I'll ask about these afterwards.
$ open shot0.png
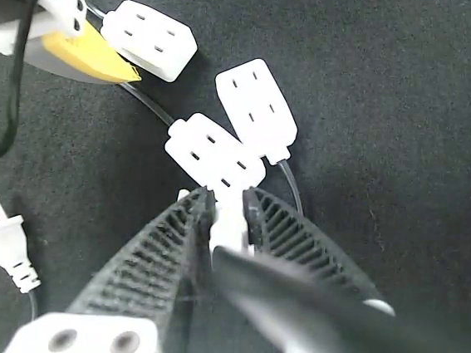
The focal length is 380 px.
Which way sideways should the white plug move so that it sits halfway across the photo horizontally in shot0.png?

right

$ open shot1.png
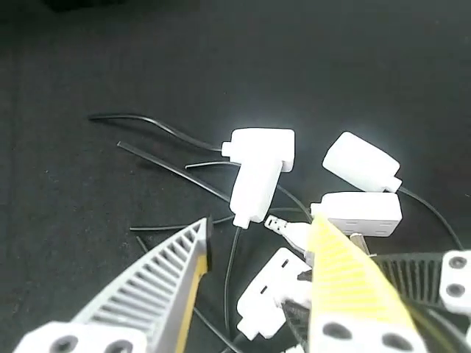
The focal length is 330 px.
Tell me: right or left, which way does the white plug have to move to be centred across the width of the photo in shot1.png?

left

